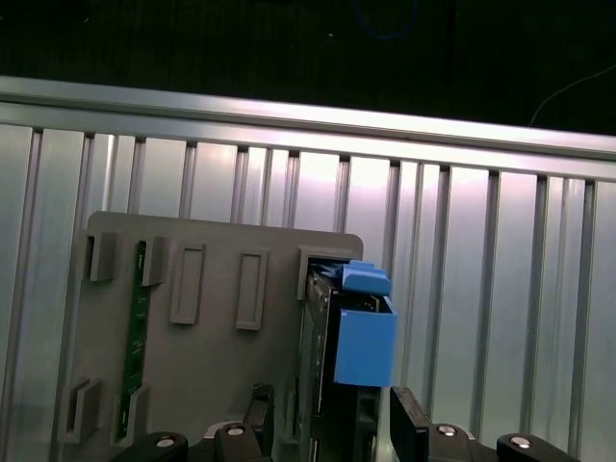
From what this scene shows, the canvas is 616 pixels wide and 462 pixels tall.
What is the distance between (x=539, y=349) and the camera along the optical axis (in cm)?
29.8

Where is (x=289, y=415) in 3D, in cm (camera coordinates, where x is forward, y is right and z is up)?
(28.0, -1.4, -13.3)

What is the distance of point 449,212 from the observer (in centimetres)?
29.8

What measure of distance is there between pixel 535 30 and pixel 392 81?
1.554 ft

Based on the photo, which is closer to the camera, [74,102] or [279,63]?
[74,102]

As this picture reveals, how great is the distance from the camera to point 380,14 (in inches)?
43.72

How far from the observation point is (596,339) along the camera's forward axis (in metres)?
0.299

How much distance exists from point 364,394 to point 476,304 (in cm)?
19.4

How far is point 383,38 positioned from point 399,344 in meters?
1.057

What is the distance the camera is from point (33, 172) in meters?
0.288

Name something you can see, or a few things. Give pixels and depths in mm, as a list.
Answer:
- disk (351, 347): 134 mm

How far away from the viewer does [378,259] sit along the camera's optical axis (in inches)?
11.60

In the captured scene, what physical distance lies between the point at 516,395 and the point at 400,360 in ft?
0.317

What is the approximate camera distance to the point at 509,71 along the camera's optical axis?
1116 millimetres

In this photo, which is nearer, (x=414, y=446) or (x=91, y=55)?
(x=414, y=446)

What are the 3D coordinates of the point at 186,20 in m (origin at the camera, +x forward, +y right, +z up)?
(1.083, -0.351, 0.617)

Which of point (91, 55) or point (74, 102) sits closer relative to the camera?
point (74, 102)

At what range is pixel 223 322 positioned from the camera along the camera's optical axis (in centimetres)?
28.1
